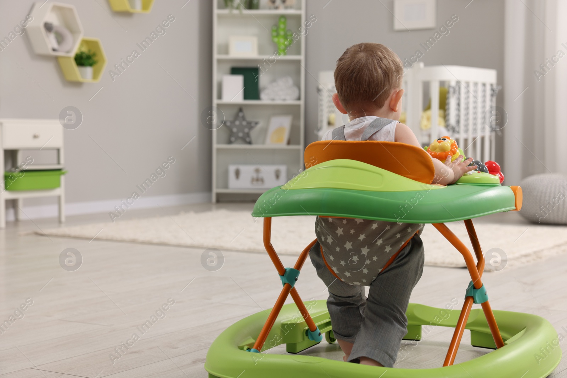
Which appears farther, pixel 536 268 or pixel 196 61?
pixel 196 61

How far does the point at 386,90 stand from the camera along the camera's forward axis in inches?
40.3

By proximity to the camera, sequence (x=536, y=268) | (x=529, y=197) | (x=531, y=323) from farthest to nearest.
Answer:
(x=529, y=197) > (x=536, y=268) > (x=531, y=323)

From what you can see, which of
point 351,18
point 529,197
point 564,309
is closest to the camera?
point 564,309

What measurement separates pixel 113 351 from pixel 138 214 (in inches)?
109

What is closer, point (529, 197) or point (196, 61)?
point (529, 197)

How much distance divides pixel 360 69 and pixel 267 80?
4.02 metres

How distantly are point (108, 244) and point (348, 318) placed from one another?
1791 mm

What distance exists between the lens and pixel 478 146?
388 cm

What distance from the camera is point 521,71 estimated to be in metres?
3.95

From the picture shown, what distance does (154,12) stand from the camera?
444 cm

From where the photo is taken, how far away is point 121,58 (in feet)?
13.7

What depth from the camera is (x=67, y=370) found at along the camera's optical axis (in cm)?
107

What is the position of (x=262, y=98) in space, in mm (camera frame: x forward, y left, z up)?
(4875, 173, 733)

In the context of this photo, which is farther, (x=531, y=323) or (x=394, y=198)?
(x=531, y=323)

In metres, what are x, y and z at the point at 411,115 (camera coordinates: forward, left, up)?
(3.68, -0.78, 0.45)

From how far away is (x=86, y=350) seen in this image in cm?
119

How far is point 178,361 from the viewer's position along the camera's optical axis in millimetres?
1131

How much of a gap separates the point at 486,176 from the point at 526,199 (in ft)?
8.11

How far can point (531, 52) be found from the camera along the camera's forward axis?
3914 millimetres

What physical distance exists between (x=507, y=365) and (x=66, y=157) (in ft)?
11.2

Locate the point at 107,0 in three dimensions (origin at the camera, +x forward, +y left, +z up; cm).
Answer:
(407, 118, 127)

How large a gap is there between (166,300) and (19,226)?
199 centimetres
